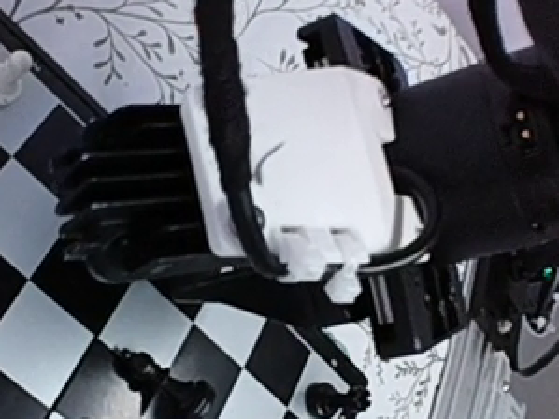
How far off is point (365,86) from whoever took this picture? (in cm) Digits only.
17.4
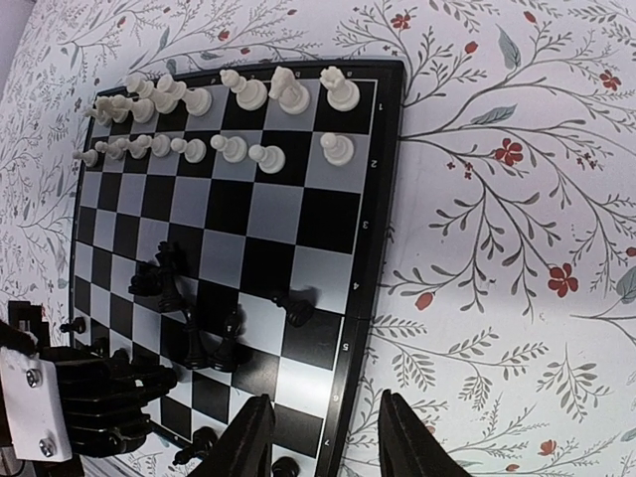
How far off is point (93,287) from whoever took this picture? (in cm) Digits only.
24.5
